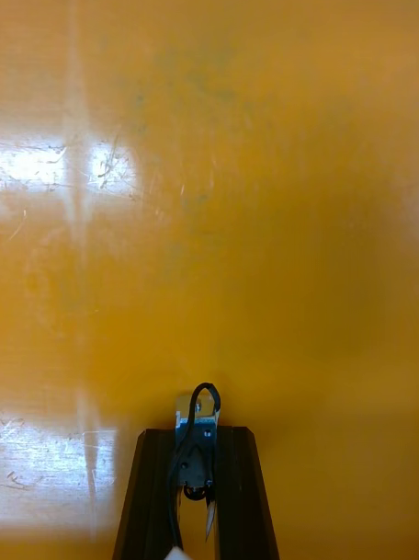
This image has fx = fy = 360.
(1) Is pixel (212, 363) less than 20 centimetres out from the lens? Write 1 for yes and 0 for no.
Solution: 1
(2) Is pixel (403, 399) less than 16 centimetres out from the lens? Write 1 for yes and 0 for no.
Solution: 1
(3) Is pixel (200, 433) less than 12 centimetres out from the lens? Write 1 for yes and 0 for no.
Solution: 1
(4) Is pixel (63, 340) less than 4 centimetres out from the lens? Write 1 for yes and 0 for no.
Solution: 0
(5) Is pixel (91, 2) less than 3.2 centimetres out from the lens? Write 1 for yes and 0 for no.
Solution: 0
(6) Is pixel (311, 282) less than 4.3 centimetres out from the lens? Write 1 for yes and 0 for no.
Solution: 0
